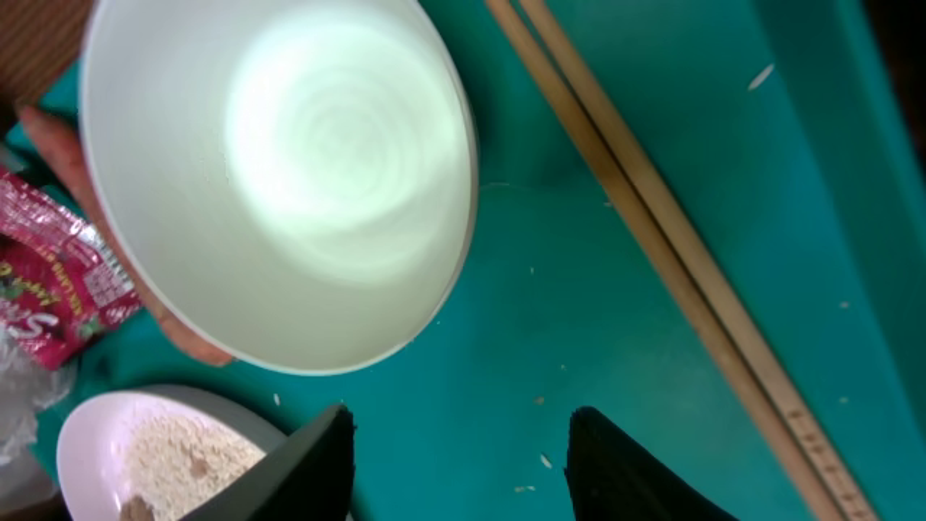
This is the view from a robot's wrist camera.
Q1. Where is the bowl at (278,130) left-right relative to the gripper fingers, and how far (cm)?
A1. Around 6.2 centimeters left.

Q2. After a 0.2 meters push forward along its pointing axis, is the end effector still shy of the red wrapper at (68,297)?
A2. No.

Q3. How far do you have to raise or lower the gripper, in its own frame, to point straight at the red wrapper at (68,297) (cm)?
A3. The gripper should go 3.3 centimeters down.

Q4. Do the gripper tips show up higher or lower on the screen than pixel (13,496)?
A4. The gripper tips are higher in the picture.

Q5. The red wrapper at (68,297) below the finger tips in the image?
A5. No.

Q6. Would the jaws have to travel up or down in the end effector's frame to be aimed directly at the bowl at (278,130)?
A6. Go up.

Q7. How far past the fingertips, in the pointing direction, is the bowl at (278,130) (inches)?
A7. 3.6 inches or so.

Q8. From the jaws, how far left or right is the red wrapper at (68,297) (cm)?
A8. About 17.9 centimeters left.

